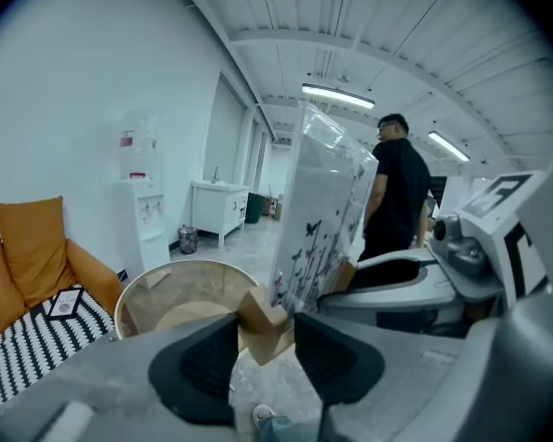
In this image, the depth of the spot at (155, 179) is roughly 85 cm.
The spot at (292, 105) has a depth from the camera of 283 cm.
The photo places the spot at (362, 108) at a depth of 244 cm.
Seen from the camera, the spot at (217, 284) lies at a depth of 73 cm.
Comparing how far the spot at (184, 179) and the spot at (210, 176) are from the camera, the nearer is the spot at (184, 179).
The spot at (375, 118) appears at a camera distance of 256 cm.
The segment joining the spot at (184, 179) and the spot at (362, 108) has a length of 335 cm.
